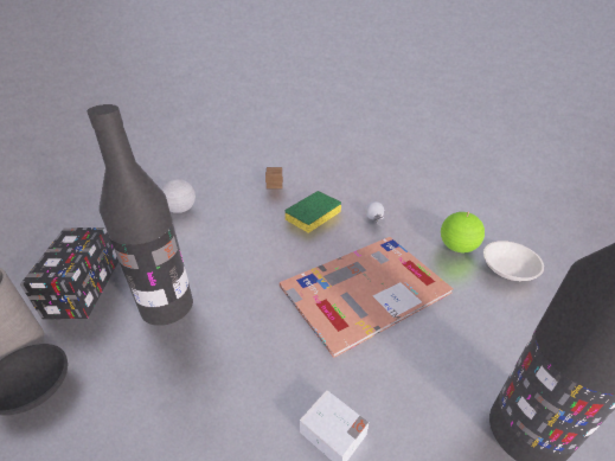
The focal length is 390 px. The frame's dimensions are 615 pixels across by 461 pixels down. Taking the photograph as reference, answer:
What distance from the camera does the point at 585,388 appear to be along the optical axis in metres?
0.320

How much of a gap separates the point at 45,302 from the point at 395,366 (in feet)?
1.601

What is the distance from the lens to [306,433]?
43.4 centimetres

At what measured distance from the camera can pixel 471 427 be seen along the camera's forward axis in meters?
0.448

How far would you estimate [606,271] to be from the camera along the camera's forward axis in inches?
11.32

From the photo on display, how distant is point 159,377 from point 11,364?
0.591ft

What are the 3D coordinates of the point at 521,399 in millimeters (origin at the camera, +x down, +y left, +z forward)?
(171, -217, 383)

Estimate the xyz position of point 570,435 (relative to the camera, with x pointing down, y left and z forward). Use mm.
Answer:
(197, -253, 361)

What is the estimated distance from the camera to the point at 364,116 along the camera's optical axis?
1209 mm

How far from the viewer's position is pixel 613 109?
4.224ft

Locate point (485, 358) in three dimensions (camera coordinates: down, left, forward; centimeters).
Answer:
(17.5, -24.4, 52.2)

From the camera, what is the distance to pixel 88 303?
1.916ft

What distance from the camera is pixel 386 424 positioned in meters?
0.453

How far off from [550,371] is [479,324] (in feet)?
0.758

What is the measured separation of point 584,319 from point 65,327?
0.627 meters

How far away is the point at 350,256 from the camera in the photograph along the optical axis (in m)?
0.676

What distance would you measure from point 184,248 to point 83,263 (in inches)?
6.63
